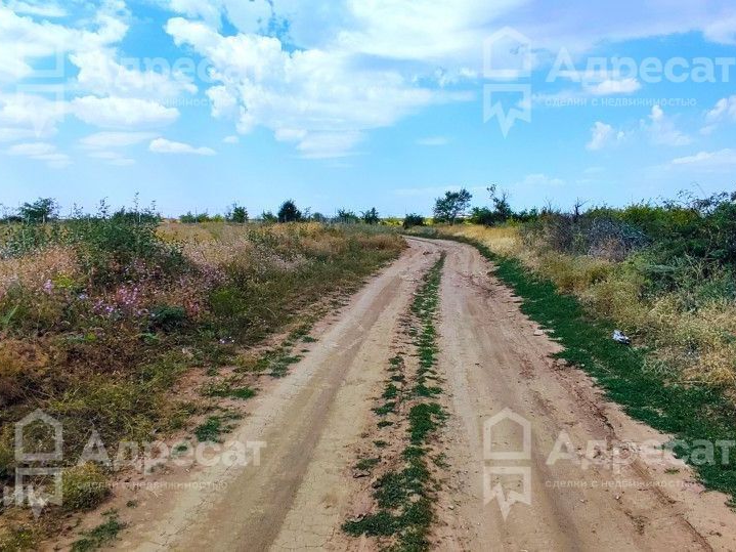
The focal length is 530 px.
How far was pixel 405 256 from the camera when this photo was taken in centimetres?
2491

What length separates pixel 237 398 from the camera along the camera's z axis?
19.0 ft

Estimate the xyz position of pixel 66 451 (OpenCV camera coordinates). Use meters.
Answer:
(-2.47, 1.44, 4.42)

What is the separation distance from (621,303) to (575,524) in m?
6.71

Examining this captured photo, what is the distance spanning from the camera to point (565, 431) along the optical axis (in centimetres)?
520

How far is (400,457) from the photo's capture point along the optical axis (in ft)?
14.8

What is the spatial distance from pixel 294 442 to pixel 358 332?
4214mm

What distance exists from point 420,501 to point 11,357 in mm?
4170

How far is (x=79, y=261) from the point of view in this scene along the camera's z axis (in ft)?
26.4

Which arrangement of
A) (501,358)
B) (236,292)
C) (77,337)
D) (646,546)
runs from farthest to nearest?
(236,292) > (501,358) > (77,337) > (646,546)

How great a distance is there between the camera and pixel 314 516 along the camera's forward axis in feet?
12.1

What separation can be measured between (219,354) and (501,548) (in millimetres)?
4774

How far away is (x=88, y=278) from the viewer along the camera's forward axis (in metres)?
7.75

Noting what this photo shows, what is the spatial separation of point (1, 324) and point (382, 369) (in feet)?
14.2

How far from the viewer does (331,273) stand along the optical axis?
48.3ft

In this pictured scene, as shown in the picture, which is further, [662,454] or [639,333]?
[639,333]

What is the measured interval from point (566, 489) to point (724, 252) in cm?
715

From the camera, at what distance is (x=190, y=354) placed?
6.95 meters

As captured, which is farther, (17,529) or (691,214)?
(691,214)

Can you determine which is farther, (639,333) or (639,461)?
(639,333)

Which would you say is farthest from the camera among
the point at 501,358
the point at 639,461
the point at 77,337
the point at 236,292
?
the point at 236,292

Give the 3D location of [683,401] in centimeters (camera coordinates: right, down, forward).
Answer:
(345, 138, 576)

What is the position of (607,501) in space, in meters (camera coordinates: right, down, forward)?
(1.80, 1.69, 3.96)
